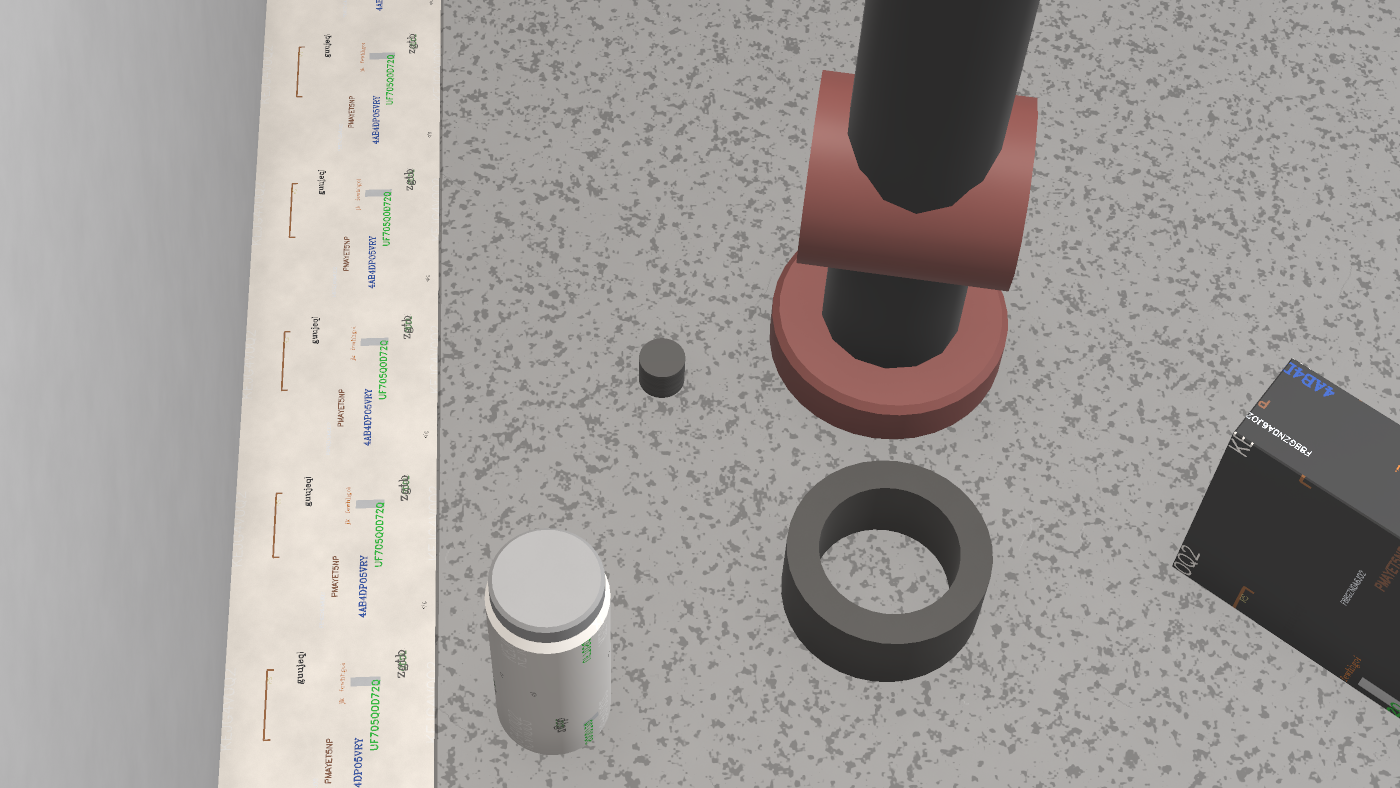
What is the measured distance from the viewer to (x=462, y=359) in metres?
1.310

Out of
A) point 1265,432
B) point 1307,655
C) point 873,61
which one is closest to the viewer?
point 873,61

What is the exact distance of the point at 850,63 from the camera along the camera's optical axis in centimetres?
143.7

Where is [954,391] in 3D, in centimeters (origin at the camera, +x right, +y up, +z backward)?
(14.4, 0.1, -126.8)

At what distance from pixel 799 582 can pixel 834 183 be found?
21.2 centimetres

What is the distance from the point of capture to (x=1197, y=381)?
51.91 inches

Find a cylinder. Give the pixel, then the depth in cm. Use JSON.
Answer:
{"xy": [661, 368], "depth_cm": 128.4}

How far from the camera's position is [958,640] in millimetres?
1201

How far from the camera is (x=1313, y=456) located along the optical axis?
1.121m

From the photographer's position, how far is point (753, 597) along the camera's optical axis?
4.053ft

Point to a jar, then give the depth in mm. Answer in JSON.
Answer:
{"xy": [550, 640], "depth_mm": 1063}

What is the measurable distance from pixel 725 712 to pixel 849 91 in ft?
1.099

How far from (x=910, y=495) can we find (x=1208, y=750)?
20.8 cm

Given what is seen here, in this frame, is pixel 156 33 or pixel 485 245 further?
pixel 156 33

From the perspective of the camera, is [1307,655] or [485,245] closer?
[1307,655]

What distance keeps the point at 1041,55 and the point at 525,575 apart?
1.873 feet

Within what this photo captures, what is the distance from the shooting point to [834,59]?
1.438 metres

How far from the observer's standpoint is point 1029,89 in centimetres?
143.0

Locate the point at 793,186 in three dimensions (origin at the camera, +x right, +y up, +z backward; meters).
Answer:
(0.058, 0.128, -1.384)
